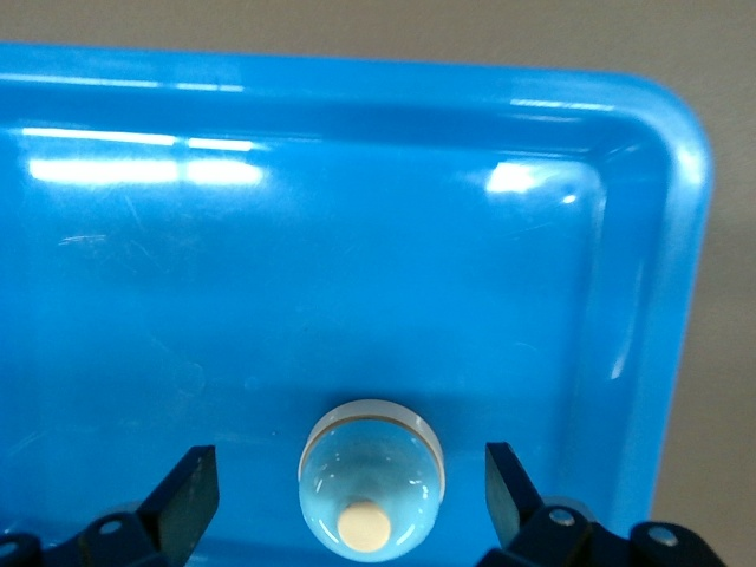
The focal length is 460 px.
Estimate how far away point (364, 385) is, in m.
0.202
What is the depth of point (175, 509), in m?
0.119
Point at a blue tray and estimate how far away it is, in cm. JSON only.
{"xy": [680, 236], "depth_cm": 15.4}
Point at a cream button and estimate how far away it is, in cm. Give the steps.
Location: (364, 529)
Edges: (339, 526), (390, 526)
Size in pixels = 390 - 339 = 51 px
Actual size ≈ 1.9 cm
Depth = focal length × actual size / size in pixels = 460 × 1.9 / 51 = 17.1 cm
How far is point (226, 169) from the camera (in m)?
0.190
